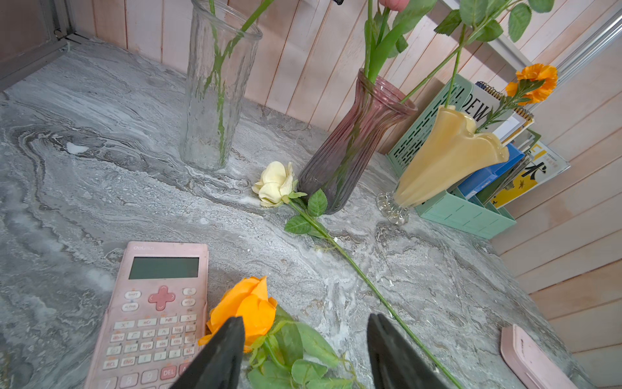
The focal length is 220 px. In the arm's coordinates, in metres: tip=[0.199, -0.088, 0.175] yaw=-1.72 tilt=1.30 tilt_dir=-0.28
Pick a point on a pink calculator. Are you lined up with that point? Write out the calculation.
Pink calculator: at (152, 330)
Spot straight below the gripper: (228, 384)
Error right in the image ≈ -0.075 m
Error up in the image ≈ 0.028 m
Image right, in the arm's axes = (cos(yaw), sin(yaw)) = (cos(-1.72), sin(-1.72)) = (-0.149, -0.989)
Image up, in the arm's axes = (-sin(yaw), cos(yaw)) = (0.989, -0.149)
Move = error right × image right + error up × image up = -0.075 × (-0.149, -0.989) + 0.028 × (0.989, -0.149) = (0.039, 0.070) m
Target = tip + move = (0.199, -0.088) + (0.039, 0.070) = (0.238, -0.018) m
Distance to move = √(0.039² + 0.070²) = 0.080 m
Lined up (within 0.02 m)? 0.080 ≥ 0.02, so no
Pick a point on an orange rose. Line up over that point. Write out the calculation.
Orange rose: at (245, 301)
Spot straight below the gripper: (228, 384)
Error right in the image ≈ -0.009 m (as if seen from straight overhead; perspective puts the point's pixel right of the landing spot)
Error up in the image ≈ 0.047 m
Image right, in the arm's axes = (cos(yaw), sin(yaw)) = (cos(-1.72), sin(-1.72)) = (-0.149, -0.989)
Image up, in the arm's axes = (-sin(yaw), cos(yaw)) = (0.989, -0.149)
Move = error right × image right + error up × image up = -0.009 × (-0.149, -0.989) + 0.047 × (0.989, -0.149) = (0.048, 0.002) m
Target = tip + move = (0.199, -0.088) + (0.048, 0.002) = (0.247, -0.086) m
Distance to move = √(0.048² + 0.002²) = 0.048 m
Lined up already (within 0.02 m)? 0.048 ≥ 0.02, so no
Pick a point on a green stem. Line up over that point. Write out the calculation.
Green stem: at (307, 218)
Spot straight below the gripper: (228, 384)
Error right in the image ≈ 0.077 m
Error up in the image ≈ 0.208 m
Image right, in the arm's axes = (cos(yaw), sin(yaw)) = (cos(-1.72), sin(-1.72)) = (-0.149, -0.989)
Image up, in the arm's axes = (-sin(yaw), cos(yaw)) = (0.989, -0.149)
Move = error right × image right + error up × image up = 0.077 × (-0.149, -0.989) + 0.208 × (0.989, -0.149) = (0.194, -0.107) m
Target = tip + move = (0.199, -0.088) + (0.194, -0.107) = (0.393, -0.195) m
Distance to move = √(0.194² + (-0.107)²) = 0.222 m
Lined up already (within 0.02 m)? 0.222 ≥ 0.02, so no
